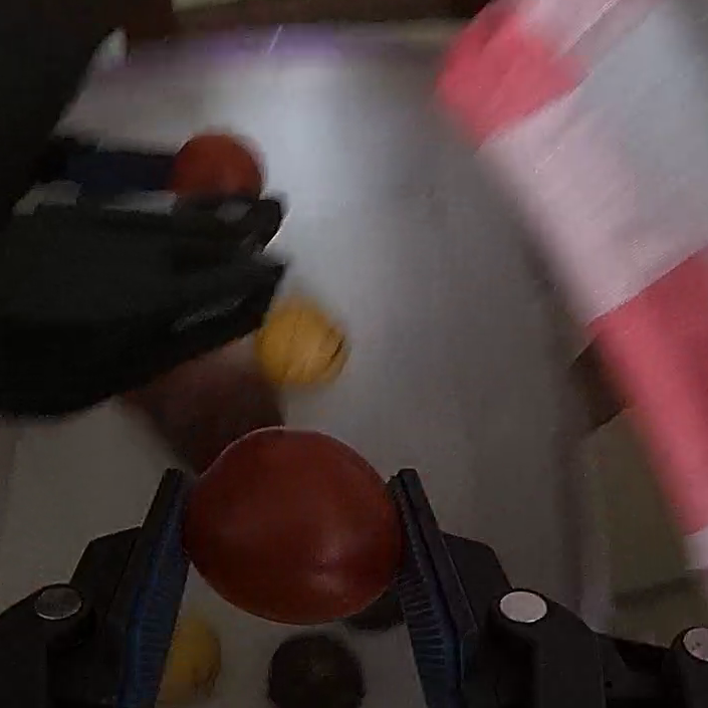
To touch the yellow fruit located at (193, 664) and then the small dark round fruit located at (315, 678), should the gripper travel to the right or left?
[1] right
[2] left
1
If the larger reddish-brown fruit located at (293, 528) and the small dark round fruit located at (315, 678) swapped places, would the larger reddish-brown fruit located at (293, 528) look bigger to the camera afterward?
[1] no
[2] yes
1
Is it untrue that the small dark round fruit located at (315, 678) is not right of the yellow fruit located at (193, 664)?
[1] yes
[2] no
1
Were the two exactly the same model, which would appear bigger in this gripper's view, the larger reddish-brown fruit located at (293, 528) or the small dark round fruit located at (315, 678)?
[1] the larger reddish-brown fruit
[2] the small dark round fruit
1
